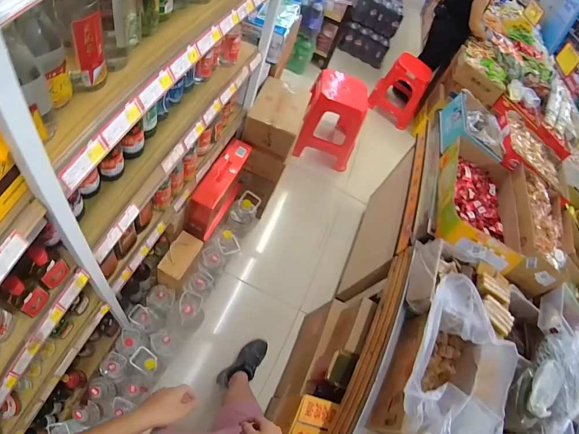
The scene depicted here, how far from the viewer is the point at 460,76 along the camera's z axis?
6.821ft

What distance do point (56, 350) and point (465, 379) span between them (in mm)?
1213

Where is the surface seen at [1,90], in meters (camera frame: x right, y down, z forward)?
(-0.251, -0.119, 0.230)

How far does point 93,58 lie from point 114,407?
1.27 metres

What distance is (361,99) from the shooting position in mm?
2012

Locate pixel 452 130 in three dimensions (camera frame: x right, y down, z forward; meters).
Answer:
(0.652, -0.321, 1.265)

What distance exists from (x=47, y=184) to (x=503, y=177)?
150.1cm

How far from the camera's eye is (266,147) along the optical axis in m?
1.47

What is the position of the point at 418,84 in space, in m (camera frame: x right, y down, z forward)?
(0.953, -0.903, 2.300)

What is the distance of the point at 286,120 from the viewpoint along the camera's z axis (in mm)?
1407

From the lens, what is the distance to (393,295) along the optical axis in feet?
3.66

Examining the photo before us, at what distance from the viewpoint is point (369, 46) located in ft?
8.90

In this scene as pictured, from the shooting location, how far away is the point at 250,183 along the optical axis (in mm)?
1690

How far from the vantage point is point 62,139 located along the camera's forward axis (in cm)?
45.0

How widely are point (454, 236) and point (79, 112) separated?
3.432ft

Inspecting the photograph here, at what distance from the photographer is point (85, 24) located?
1.300ft
